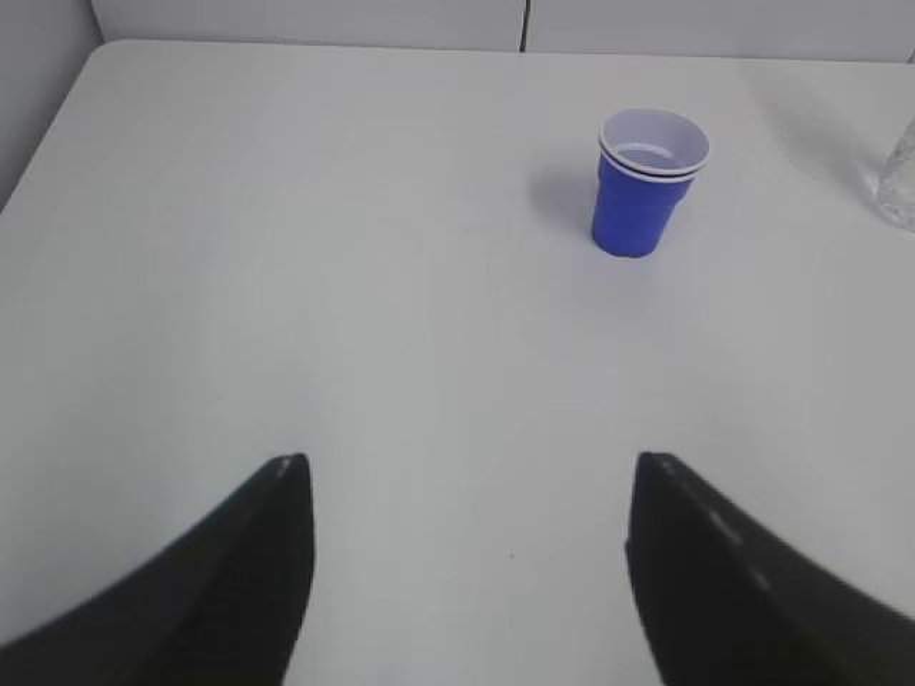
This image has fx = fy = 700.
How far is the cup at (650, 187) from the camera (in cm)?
49.7
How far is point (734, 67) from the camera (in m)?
0.685
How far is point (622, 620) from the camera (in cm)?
34.9
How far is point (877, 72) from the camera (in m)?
0.687
